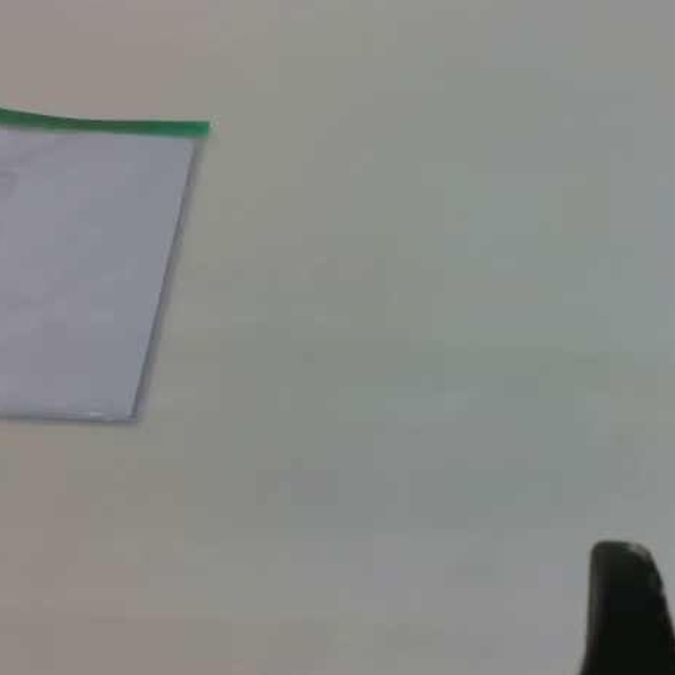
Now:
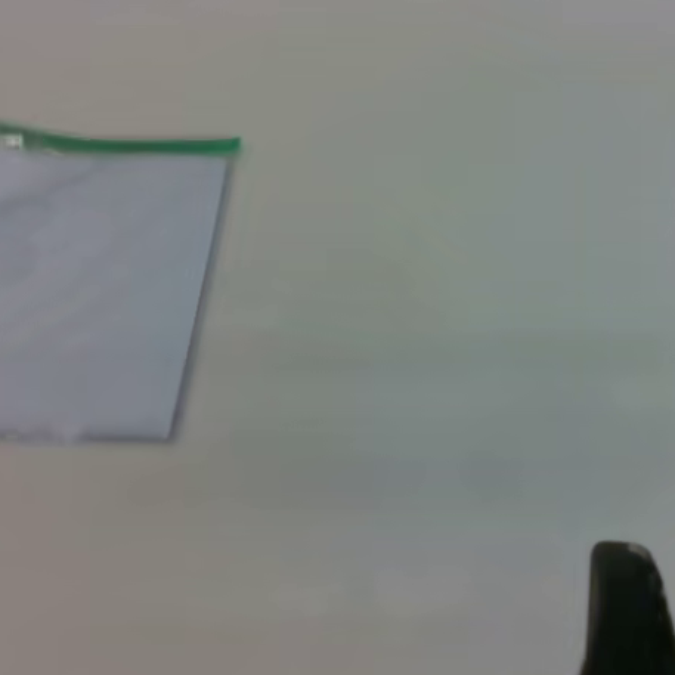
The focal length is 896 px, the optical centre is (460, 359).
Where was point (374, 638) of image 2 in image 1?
[326, 637]
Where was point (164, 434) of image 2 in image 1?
[123, 419]
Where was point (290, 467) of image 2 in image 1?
[251, 460]
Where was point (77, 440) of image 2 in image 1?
[34, 421]
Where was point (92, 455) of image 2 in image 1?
[48, 437]
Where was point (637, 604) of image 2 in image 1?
on the gripper
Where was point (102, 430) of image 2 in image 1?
[60, 412]
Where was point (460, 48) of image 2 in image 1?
[445, 54]
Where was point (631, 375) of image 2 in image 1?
[597, 388]
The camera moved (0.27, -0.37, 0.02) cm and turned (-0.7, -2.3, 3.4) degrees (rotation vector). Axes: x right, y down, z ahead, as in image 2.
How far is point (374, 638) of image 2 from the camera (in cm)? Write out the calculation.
Same point in image 1: (326, 637)
Lens distortion: small
Corrected for the turn = (326, 637) rotated by (0.7, 2.3, -3.4) degrees = (379, 630)
Parallax in y = 630 - 638 = -8 px, too small to triangulate
Depth ≈ 38.7 cm
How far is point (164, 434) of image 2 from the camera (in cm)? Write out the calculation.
Same point in image 1: (123, 419)
Lens distortion: small
Corrected for the turn = (123, 419) rotated by (0.7, 2.3, -3.4) degrees = (167, 426)
Parallax in y = 426 - 434 = -8 px, too small to triangulate
Depth ≈ 44.6 cm
